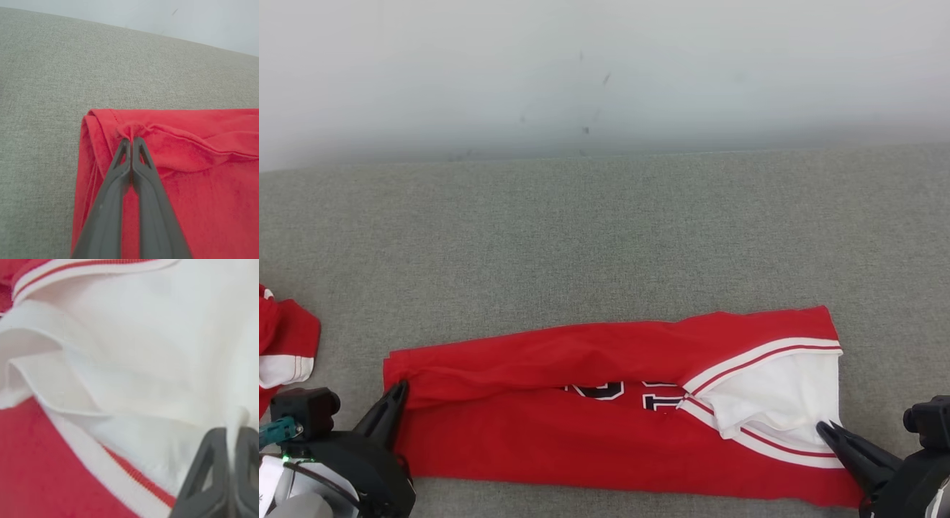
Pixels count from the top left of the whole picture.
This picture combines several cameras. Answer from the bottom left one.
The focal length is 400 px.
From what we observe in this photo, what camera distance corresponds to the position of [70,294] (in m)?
0.16

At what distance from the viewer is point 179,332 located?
127mm

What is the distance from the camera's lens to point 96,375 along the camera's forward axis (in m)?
0.13

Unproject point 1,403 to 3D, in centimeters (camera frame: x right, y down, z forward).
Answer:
(-4.4, 0.6, 16.1)

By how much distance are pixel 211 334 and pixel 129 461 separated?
45mm

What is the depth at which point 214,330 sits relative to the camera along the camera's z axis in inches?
4.70

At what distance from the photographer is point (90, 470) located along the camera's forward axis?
0.14m

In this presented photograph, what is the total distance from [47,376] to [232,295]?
66 millimetres

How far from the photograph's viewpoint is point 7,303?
0.21 m

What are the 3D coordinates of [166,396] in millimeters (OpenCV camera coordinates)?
(11, 2, 117)

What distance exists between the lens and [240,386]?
111 millimetres

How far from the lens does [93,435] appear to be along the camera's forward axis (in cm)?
13.1

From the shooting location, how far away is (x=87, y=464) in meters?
0.14

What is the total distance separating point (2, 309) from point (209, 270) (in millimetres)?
122

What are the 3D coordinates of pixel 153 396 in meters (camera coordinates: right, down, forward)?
(0.007, 0.002, 0.119)
